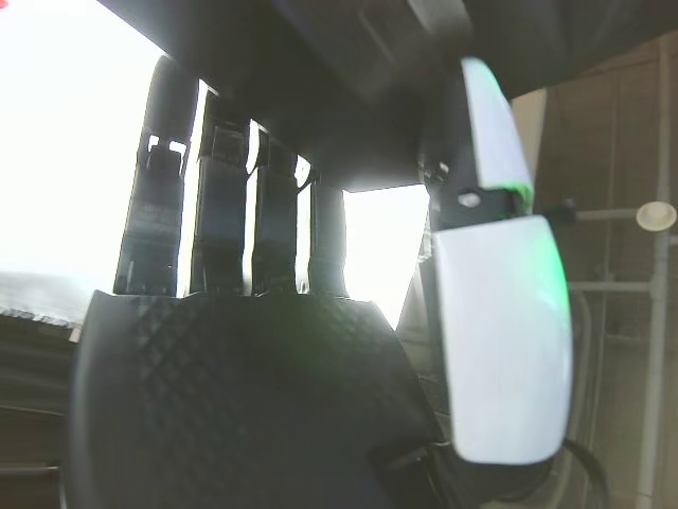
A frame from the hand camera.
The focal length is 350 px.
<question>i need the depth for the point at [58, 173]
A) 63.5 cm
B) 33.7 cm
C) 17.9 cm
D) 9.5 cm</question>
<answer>B</answer>
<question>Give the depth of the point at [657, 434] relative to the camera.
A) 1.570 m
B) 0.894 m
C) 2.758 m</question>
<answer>A</answer>
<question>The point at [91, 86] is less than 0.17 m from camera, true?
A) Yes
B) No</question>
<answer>B</answer>
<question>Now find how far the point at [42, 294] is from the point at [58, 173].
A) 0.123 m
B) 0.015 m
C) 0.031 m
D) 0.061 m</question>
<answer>A</answer>
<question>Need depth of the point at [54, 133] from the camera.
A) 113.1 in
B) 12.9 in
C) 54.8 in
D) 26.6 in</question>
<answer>B</answer>
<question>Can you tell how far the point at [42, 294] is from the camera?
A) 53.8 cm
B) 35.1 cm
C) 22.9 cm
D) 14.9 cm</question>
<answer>B</answer>
